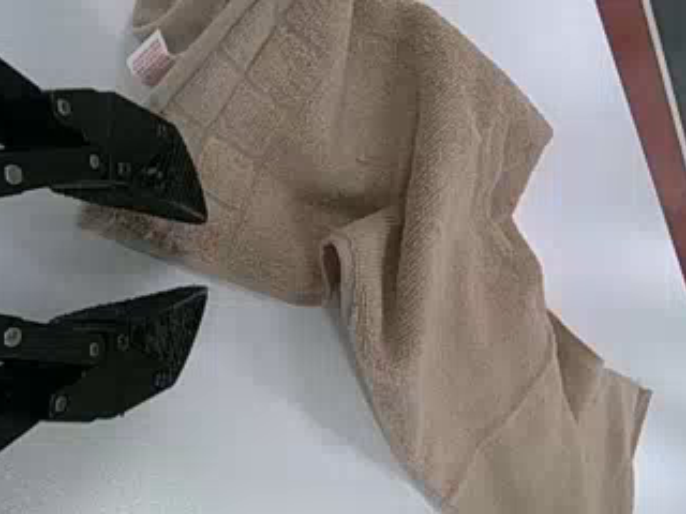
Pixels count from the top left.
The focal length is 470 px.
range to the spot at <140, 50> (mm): 202
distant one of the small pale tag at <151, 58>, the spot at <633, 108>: spot at <633, 108>
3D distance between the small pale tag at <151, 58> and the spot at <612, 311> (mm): 487
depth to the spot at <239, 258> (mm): 231
